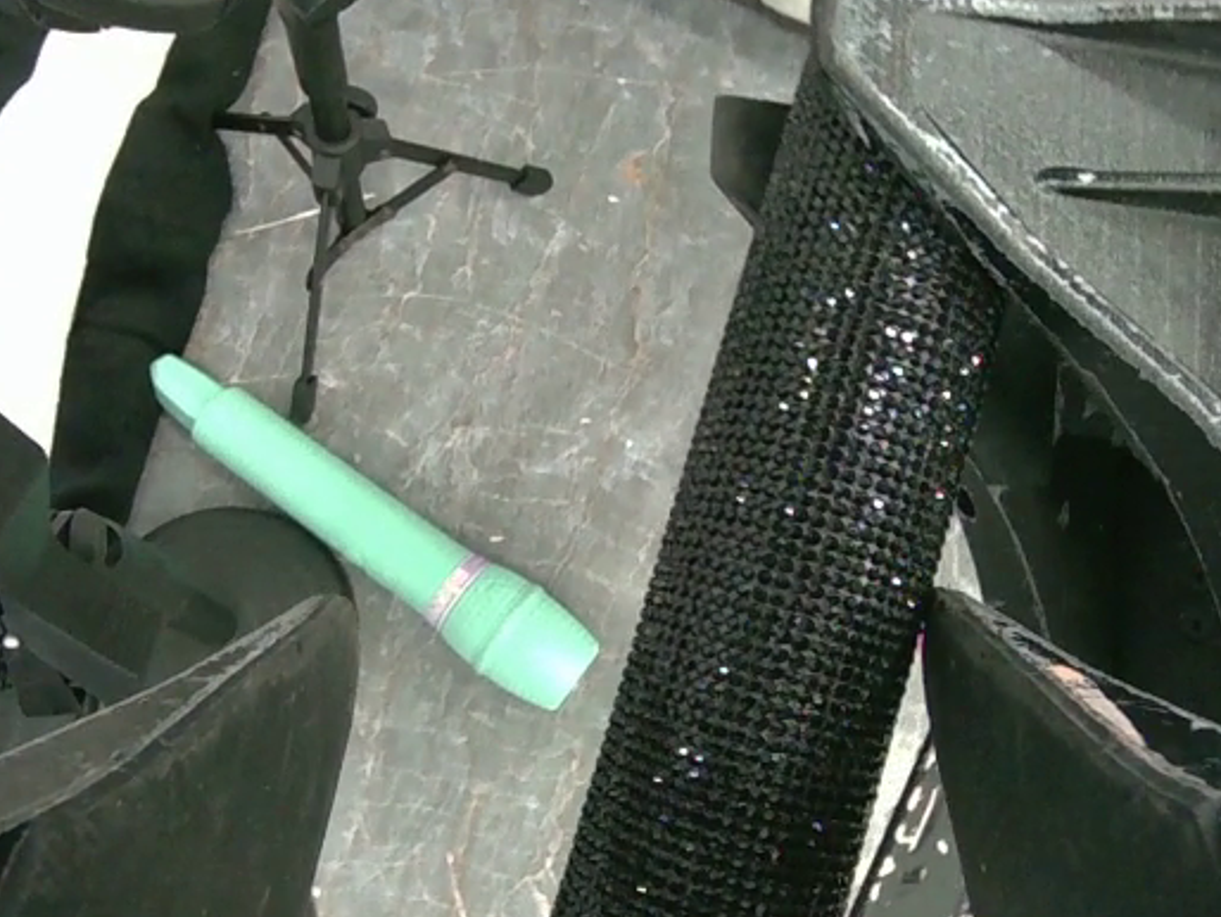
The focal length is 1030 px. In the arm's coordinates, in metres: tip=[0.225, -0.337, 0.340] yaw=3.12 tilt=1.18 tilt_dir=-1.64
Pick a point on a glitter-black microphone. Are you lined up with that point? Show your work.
Glitter-black microphone: pixel (747, 740)
Where the gripper would land if lowered straight down: (634, 608)
Gap right in the image ≈ 0.011 m
Gap up in the image ≈ -0.020 m
Image right, in the arm's axes = (cos(yaw), sin(yaw)) = (cos(3.12), sin(3.12)) = (-1.000, 0.022)
Image up, in the arm's axes = (-sin(yaw), cos(yaw)) = (-0.022, -1.000)
Move = gap right * image right + gap up * image up = 0.011 * (-1.000, 0.022) + (-0.020) * (-0.022, -1.000) = (-0.011, 0.020) m
Target = tip + move = (0.225, -0.337) + (-0.011, 0.020) = (0.214, -0.317) m
Distance to move = sqrt((-0.011)^2 + 0.020^2) = 0.023 m
Lined up (within 0.02 m)? 0.023 >= 0.02, so no
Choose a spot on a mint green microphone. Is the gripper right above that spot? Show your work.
Mint green microphone: pixel (495, 614)
Where the gripper would land if lowered straight down: (634, 608)
Gap right in the image ≈ -0.024 m
Gap up in the image ≈ 0.046 m
Image right, in the arm's axes = (cos(yaw), sin(yaw)) = (cos(3.12), sin(3.12)) = (-1.000, 0.022)
Image up, in the arm's axes = (-sin(yaw), cos(yaw)) = (-0.022, -1.000)
Move = gap right * image right + gap up * image up = -0.024 * (-1.000, 0.022) + 0.046 * (-0.022, -1.000) = (0.023, -0.047) m
Target = tip + move = (0.225, -0.337) + (0.023, -0.047) = (0.248, -0.384) m
Distance to move = sqrt(0.023^2 + (-0.047)^2) = 0.052 m
Lined up (within 0.02 m)? 0.052 >= 0.02, so no
